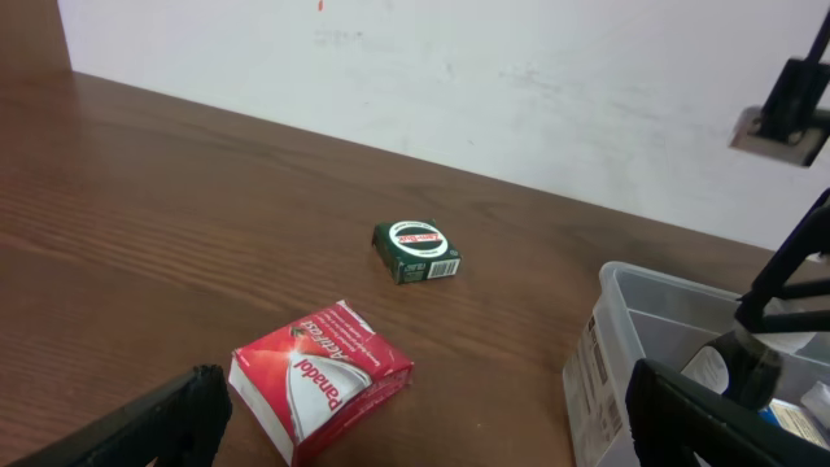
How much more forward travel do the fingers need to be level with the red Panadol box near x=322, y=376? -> Approximately 4.2 inches.
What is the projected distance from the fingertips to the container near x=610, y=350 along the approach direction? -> Approximately 4.5 inches.
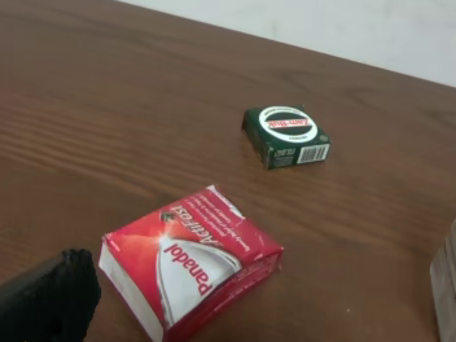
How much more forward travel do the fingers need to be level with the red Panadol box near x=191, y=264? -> Approximately 4.1 inches.
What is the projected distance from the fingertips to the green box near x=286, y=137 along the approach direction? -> Approximately 10.2 inches.
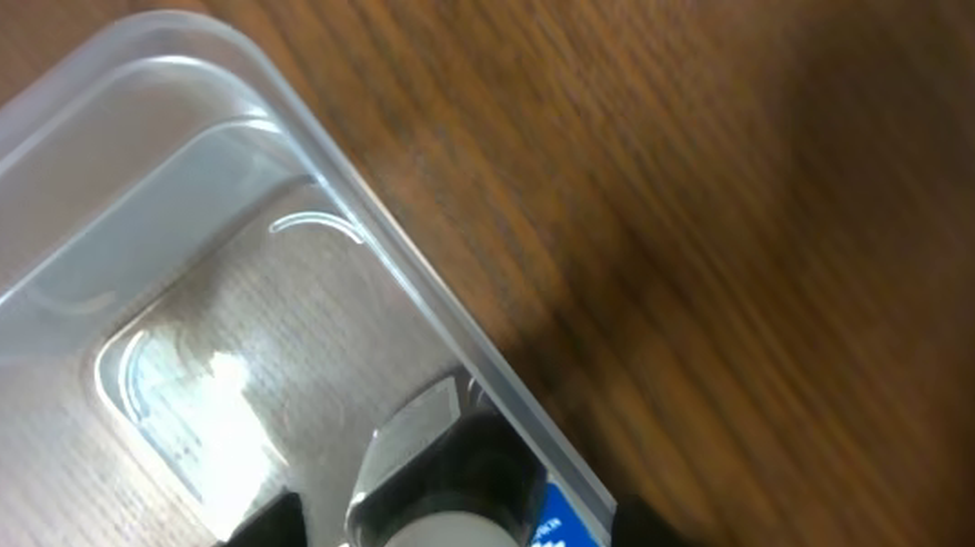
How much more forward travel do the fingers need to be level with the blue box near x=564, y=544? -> Approximately 2.4 inches.
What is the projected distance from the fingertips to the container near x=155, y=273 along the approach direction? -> Approximately 4.5 inches.
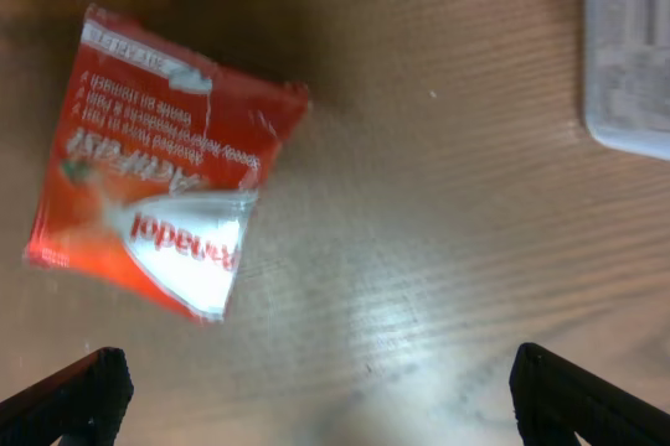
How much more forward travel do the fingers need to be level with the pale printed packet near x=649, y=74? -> Approximately 2.6 inches.
